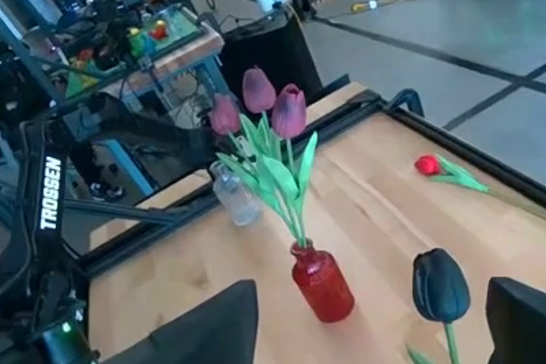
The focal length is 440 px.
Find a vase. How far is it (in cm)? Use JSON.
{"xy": [316, 273], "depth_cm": 54.7}
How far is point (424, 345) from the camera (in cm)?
53.2
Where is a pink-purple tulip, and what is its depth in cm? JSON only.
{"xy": [289, 112], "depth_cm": 38.3}
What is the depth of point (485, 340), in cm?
50.8
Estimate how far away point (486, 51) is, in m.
2.722
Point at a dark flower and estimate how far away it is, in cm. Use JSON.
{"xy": [440, 289], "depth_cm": 26.0}
